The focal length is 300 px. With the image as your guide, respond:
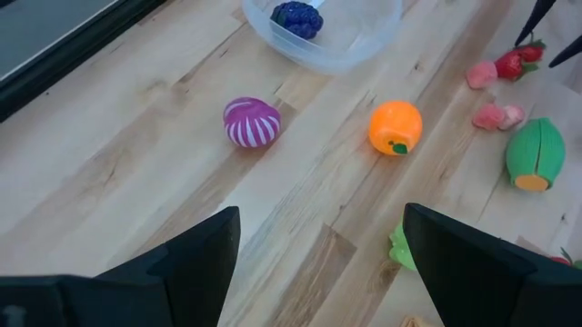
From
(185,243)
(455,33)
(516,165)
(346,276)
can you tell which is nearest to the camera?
(185,243)

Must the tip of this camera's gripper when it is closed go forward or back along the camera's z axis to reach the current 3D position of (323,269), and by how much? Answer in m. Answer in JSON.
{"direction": "forward", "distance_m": 0.165}

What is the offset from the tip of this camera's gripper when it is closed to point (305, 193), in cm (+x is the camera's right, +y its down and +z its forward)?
(0.1, 0.8, 18.9)

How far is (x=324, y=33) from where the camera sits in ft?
1.211

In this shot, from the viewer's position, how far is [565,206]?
0.320m

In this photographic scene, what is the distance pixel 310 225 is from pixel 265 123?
107mm

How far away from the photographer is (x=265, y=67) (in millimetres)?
346

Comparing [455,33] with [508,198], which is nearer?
[508,198]

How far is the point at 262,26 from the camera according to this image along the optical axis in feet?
1.026

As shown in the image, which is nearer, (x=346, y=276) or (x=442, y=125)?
(x=346, y=276)

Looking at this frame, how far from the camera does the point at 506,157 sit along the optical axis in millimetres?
321

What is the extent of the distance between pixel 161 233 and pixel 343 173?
18.7 centimetres

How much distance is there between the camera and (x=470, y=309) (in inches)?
2.84

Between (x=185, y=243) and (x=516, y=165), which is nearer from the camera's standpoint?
(x=185, y=243)

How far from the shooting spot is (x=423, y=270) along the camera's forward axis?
93 millimetres

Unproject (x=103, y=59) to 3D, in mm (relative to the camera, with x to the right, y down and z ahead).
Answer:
(-215, -121, 329)

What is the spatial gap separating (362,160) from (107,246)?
0.854 ft

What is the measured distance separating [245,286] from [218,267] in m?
0.198

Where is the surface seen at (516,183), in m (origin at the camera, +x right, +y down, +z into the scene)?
(0.234, 0.018, 0.307)

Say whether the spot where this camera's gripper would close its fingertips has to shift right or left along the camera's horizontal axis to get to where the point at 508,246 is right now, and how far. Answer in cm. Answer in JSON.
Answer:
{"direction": "right", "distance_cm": 4.2}

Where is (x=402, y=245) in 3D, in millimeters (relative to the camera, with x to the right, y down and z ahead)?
(96, 70, 261)

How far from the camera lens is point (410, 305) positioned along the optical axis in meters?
0.271

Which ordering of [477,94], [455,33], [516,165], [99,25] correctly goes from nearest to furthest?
[516,165], [99,25], [477,94], [455,33]

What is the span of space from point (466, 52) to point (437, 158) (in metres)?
0.168

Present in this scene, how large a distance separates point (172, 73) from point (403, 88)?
0.890 feet

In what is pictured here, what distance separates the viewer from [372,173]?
0.313 m

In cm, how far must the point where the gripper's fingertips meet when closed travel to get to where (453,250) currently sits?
4.5
